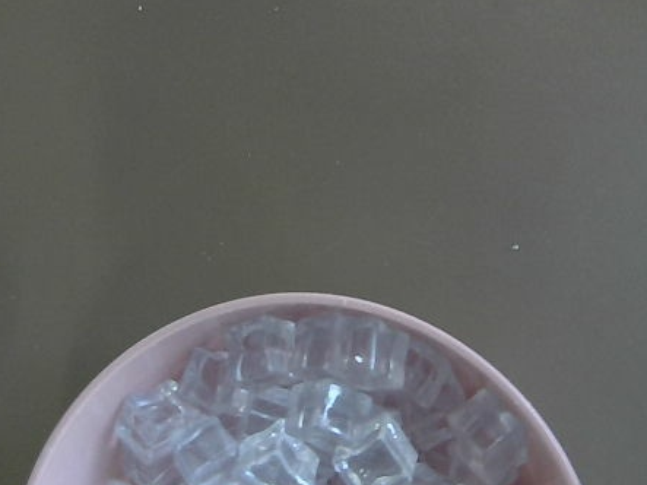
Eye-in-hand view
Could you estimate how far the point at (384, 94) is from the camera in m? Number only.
0.332

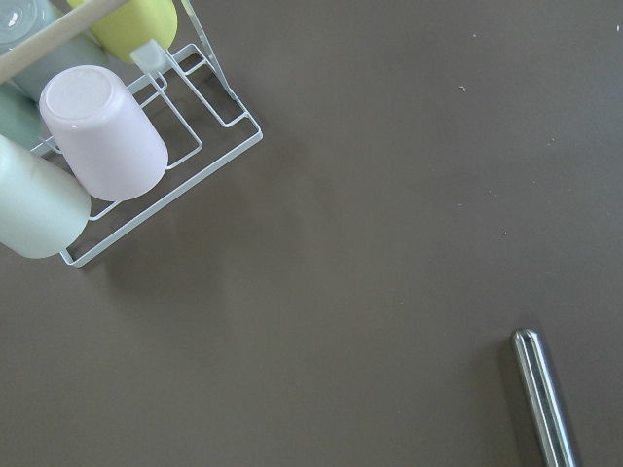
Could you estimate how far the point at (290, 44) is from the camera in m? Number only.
0.487

